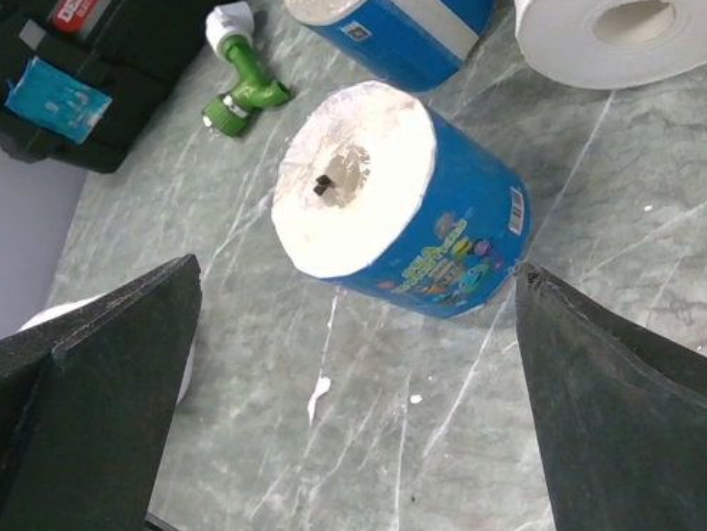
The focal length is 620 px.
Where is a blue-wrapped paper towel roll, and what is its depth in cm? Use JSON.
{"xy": [402, 218], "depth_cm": 28.9}
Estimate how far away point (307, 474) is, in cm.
41.0
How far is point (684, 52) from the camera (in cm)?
31.4
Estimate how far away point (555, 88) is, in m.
0.381
